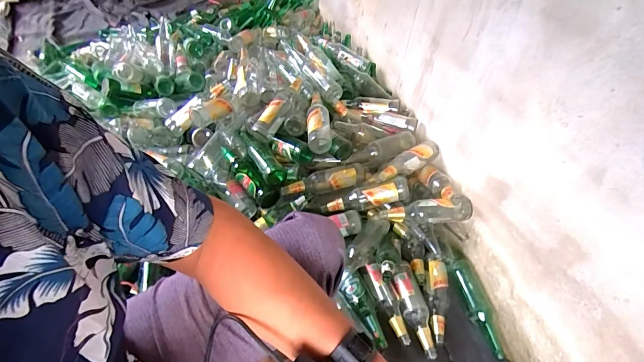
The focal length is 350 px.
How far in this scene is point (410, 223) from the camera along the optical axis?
101.9 cm

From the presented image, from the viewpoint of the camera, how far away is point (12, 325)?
0.194 metres

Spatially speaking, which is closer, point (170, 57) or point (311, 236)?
point (311, 236)

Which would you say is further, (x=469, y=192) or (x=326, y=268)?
(x=469, y=192)

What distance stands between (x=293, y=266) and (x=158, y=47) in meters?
1.323

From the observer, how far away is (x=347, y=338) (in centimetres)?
35.9

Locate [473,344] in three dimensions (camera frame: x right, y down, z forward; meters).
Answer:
(0.395, 0.428, 0.912)

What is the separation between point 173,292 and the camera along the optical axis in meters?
0.450

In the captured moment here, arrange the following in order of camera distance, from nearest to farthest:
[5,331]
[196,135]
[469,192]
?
[5,331]
[469,192]
[196,135]

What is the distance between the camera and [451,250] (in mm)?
1038

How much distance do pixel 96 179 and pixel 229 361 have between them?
0.956 ft

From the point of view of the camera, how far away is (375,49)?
145.8 cm

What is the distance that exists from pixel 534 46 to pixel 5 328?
36.21 inches

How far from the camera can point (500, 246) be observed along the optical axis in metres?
0.900

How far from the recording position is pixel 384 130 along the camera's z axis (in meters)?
1.186

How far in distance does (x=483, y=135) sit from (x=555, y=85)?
9.34 inches

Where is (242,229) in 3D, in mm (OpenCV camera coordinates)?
(-90, 55, 395)

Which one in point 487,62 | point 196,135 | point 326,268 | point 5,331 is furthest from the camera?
point 196,135

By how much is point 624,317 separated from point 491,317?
36.4 cm

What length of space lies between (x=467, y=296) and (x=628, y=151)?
546 millimetres

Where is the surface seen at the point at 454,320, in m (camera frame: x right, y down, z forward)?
(0.359, 0.379, 0.948)

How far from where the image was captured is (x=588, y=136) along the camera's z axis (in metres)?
0.654

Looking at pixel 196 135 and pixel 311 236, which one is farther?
pixel 196 135
